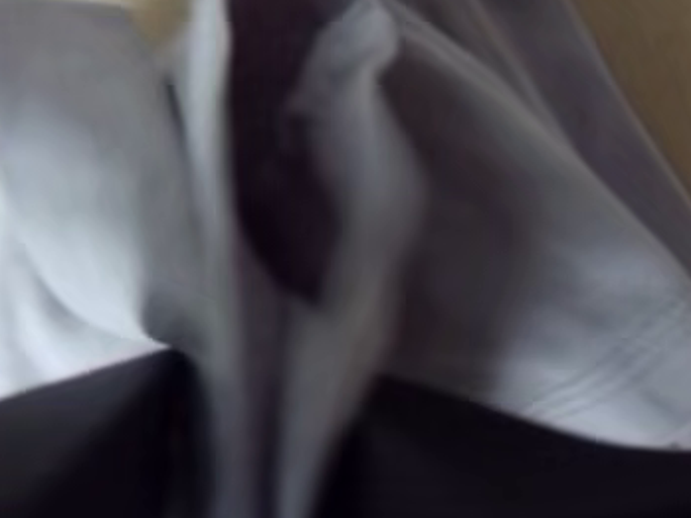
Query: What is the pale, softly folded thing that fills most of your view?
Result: A piece of cloth
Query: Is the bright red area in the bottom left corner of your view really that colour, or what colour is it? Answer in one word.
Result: Black
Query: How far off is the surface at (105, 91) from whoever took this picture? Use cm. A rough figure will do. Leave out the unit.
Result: 10
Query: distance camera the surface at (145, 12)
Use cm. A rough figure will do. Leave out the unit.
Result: 17
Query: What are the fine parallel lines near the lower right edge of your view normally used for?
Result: Stitching that holds a hem or seam
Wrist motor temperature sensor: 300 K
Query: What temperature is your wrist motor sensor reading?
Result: 300 K
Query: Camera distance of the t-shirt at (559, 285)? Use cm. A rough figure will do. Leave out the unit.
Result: 12
